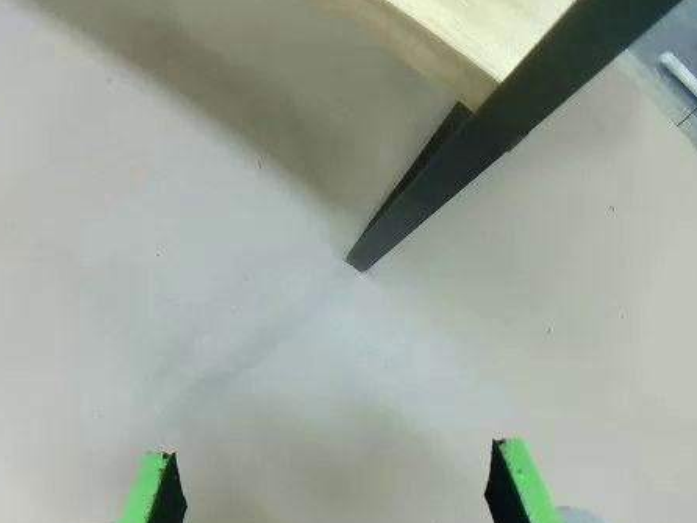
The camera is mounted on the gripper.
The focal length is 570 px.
Input: which of the point at <608, 328> and the point at <110, 478> does the camera see from farther away
Reply in plain English.
Output: the point at <608, 328>
Input: Calculate the distance from the point at <388, 189> to the point at <416, 434>. Reply in plain English.
Output: Just about 4.7 in.
Input: From this vantage point, how far off is the point at <388, 189>? Reply in plain English.
Output: The depth is 10.9 in.
Input: Which object lies further away from the lens, the point at <416, 434> or the point at <647, 280>? Reply in plain English.
Output: The point at <647, 280> is more distant.
Input: How far away does the point at <358, 311> sit from the point where this was shot? Reply in plain English.
Output: It's 10.3 in away.
Input: What distance separates the point at <457, 219> from the camera? Reply in plain English.
Output: Maybe 11.1 in.
